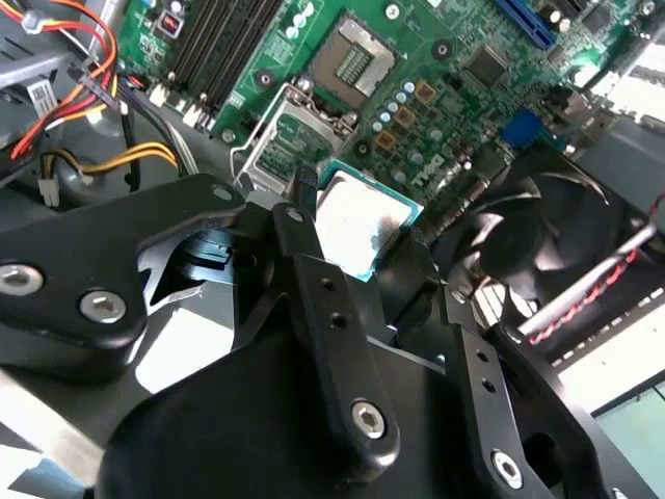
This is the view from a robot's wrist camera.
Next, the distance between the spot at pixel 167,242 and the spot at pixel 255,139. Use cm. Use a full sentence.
The vector from the spot at pixel 167,242 to the spot at pixel 255,139 has a length of 18.4 cm.
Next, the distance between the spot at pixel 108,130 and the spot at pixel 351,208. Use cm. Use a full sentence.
The vector from the spot at pixel 108,130 to the spot at pixel 351,208 has a length of 21.1 cm.
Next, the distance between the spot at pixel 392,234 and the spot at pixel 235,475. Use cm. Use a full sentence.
The vector from the spot at pixel 392,234 to the spot at pixel 235,475 has a length of 10.8 cm.
